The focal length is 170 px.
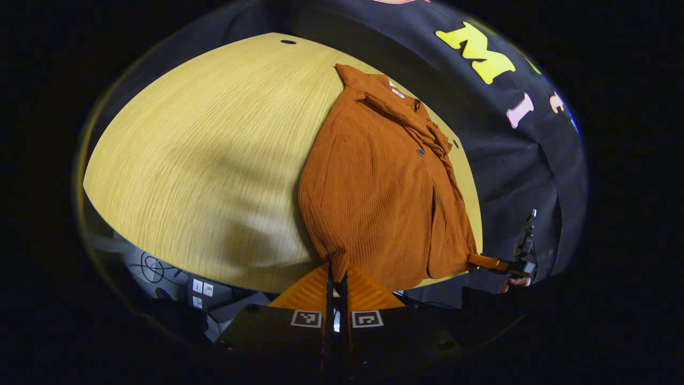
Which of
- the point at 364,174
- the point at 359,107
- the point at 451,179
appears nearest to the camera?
the point at 364,174

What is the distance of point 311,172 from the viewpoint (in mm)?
184

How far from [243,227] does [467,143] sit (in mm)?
1123

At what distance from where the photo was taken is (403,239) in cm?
22.3

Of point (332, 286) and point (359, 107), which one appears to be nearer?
point (332, 286)

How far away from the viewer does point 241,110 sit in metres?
0.164

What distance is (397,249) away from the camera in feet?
0.688

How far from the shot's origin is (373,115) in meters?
0.284

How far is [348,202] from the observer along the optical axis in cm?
19.5

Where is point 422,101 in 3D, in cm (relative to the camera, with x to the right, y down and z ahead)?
(36.9, -48.2, 59.6)

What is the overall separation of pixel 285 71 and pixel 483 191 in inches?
51.26

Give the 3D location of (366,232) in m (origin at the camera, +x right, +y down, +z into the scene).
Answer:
(0.030, 0.049, 0.190)

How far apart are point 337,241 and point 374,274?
0.234ft

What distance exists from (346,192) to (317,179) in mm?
38

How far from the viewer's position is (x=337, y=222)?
17.8 centimetres

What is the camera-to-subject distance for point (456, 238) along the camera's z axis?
1.094 feet

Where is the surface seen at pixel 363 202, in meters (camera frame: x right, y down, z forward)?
(0.027, 0.010, 0.205)

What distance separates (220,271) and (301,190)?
125 mm

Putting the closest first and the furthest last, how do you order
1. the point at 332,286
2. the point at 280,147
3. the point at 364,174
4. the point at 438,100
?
1. the point at 332,286
2. the point at 280,147
3. the point at 364,174
4. the point at 438,100

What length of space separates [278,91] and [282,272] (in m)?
0.274

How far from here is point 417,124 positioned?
1.134 feet

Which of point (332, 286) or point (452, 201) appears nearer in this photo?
point (332, 286)

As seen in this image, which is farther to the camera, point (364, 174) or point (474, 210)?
point (474, 210)
